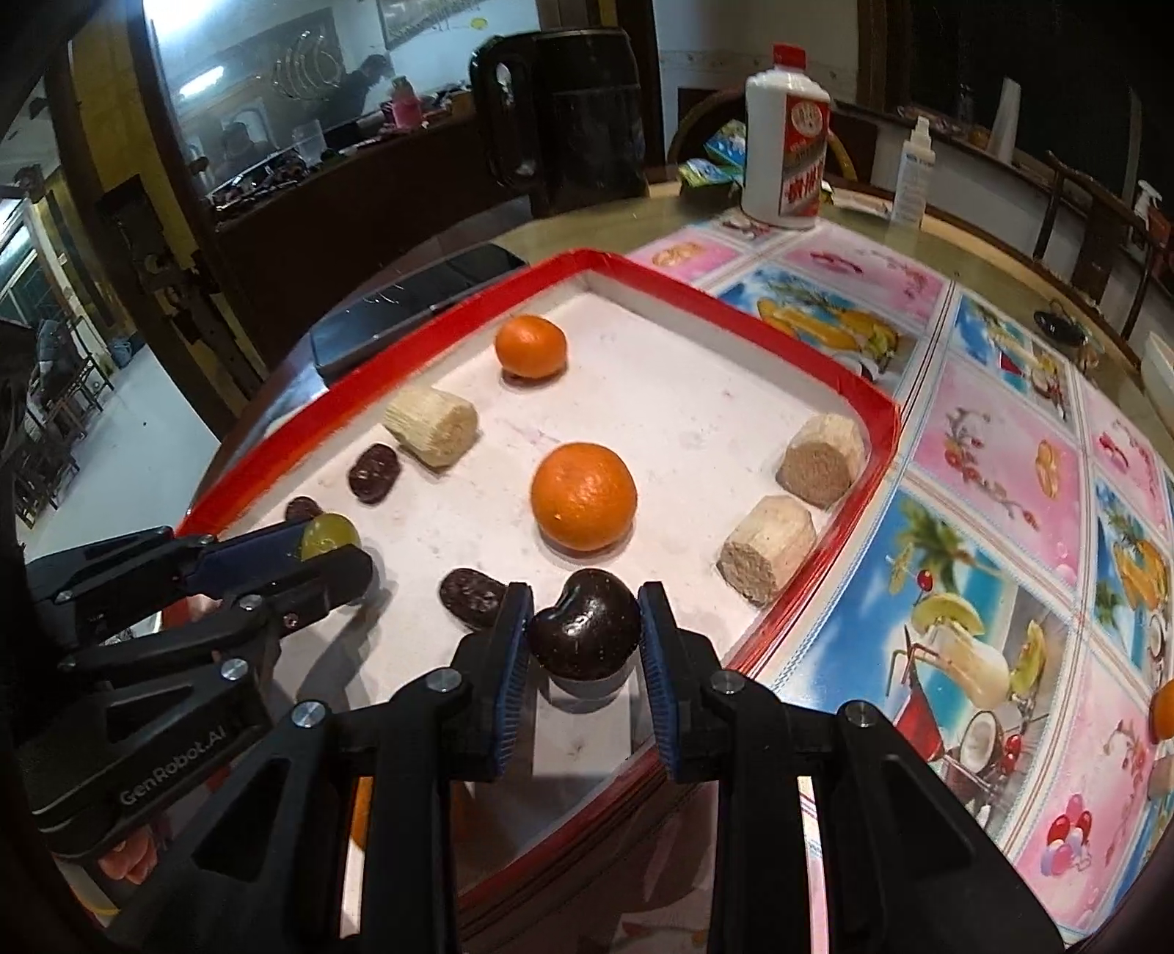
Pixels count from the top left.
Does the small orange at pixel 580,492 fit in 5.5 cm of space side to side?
yep
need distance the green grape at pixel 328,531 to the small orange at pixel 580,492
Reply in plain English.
I'd say 9 cm.
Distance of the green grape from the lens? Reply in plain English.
14 cm.
